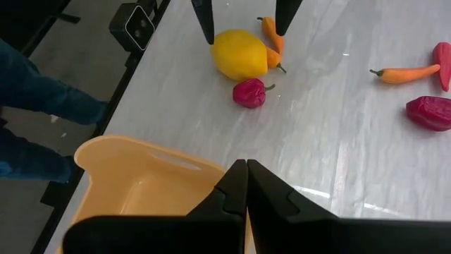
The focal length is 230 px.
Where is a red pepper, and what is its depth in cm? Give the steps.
Pixel: (249, 94)
Opposite edges: (235, 86), (265, 98)
Size in pixels = √((265 − 235)² + (98 − 86)²) = 32 px
Actual size ≈ 3.5 cm
Distance from the camera = focal length × actual size ÷ size in pixels = 230 × 3.5 ÷ 32 = 25.2 cm
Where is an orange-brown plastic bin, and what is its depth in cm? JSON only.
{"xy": [151, 180], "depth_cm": 24.3}
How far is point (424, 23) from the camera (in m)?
0.264
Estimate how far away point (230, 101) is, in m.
0.265
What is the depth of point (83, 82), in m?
1.449
